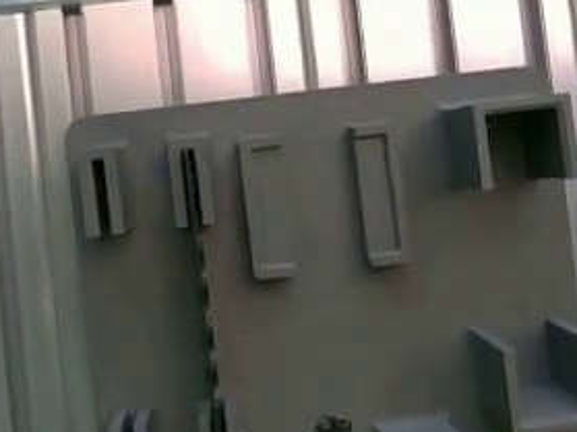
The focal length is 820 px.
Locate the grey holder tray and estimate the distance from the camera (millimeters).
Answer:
[385,340], 356 millimeters

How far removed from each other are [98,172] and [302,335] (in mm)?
109

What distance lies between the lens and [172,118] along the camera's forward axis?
34.2cm

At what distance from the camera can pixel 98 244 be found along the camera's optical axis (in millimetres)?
344

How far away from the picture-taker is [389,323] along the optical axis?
1.166ft

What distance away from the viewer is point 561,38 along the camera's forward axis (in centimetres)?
36.1

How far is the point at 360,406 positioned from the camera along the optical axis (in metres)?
0.357

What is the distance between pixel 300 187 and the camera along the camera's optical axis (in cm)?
34.8

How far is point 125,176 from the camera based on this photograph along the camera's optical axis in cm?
34.1

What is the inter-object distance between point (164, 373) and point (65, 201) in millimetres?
83

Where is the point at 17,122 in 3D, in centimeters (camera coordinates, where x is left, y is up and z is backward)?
(11.7, 4.0, -34.3)

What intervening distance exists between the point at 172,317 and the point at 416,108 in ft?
0.444

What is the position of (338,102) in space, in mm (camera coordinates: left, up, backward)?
(-21, 48, -347)

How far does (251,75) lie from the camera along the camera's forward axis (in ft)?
1.149

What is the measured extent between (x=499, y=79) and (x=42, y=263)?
8.29 inches
